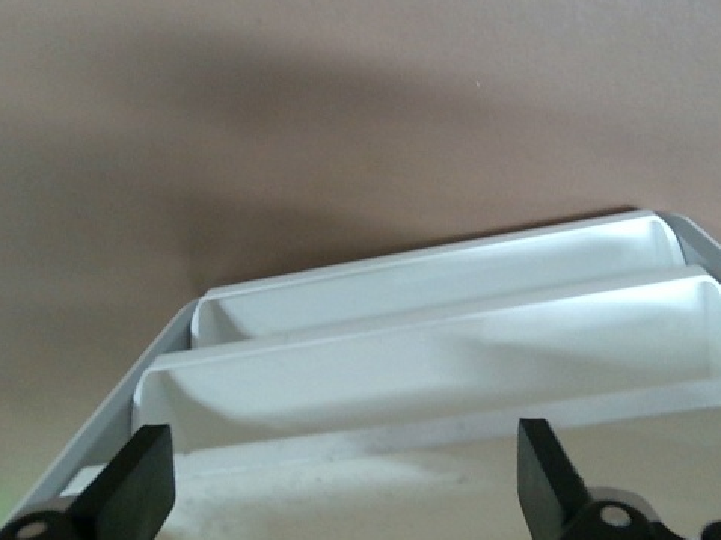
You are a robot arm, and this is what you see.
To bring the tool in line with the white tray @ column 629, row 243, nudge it right.
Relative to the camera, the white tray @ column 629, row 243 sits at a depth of 28.9 centimetres.
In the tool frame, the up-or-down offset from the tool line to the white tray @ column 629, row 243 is 3.6 centimetres up.
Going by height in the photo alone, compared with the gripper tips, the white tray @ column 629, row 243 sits higher.
